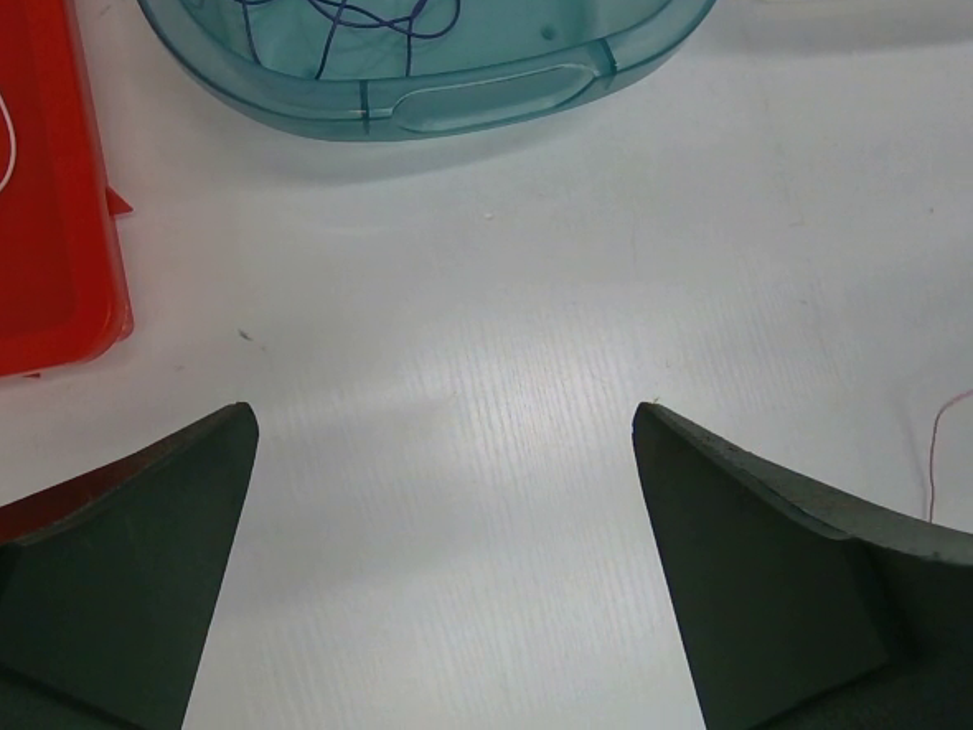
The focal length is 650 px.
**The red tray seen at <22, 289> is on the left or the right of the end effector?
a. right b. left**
b

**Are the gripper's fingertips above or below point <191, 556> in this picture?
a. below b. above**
b

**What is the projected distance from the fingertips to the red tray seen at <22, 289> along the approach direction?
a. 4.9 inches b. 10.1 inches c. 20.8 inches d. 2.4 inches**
a

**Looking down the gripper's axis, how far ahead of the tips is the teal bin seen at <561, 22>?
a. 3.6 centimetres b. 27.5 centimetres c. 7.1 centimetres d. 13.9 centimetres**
b

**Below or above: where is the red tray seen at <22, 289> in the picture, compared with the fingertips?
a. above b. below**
a

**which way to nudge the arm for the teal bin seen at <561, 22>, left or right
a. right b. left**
a

